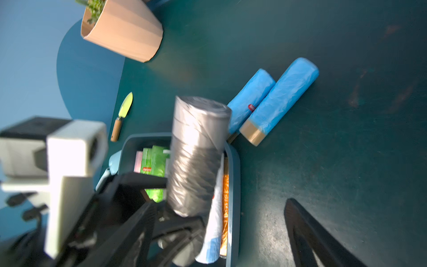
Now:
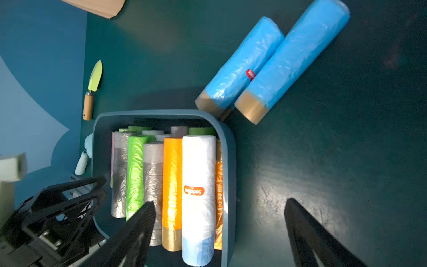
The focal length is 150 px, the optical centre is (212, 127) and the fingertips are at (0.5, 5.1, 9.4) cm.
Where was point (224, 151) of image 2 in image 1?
[231, 167]
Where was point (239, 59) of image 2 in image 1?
[243, 97]
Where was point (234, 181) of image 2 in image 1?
[239, 195]
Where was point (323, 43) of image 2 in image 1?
[302, 88]
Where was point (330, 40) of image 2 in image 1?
[307, 86]
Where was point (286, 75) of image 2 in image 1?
[277, 109]
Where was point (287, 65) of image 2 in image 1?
[278, 102]
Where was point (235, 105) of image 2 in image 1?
[240, 130]
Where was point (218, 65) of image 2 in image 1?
[227, 100]
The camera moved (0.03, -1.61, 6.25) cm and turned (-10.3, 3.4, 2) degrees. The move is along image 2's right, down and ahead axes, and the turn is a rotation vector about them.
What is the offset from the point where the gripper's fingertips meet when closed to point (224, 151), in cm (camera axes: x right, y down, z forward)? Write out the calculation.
Match in image 1: (231, 167)
Lens distortion: small, but non-square pixels can throw off triangulation
Estimated depth ≈ 18.4 cm
Right of the camera = (x - centre x) · depth / focal length = (224 - 212) · 18.4 / 150 = 1.5 cm
Down from the camera = (y - centre y) · depth / focal length = (151 - 127) · 18.4 / 150 = 2.9 cm
Offset = (right, down, depth) - fingertips = (1.5, 2.9, 18.4) - (0.5, 5.1, 9.4) = (1.0, -2.2, 9.0) cm
Would closing now pinch that exact spot? no
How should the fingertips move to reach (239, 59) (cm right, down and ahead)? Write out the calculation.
Match in image 1: (243, 97)
Lens distortion: small
With the camera's turn undone = (243, 97) rotated by (10.3, -3.4, -2) degrees = (234, 67)
Shift in y = 67 - 59 = 8 px, too small to triangulate
Estimated depth ≈ 21.4 cm
Right of the camera ≈ 3.9 cm
Down from the camera ≈ -9.1 cm
Offset = (right, down, depth) - fingertips = (3.9, -9.1, 21.4) - (0.5, 5.1, 9.4) = (3.4, -14.2, 12.0) cm
Would closing now pinch that exact spot? no
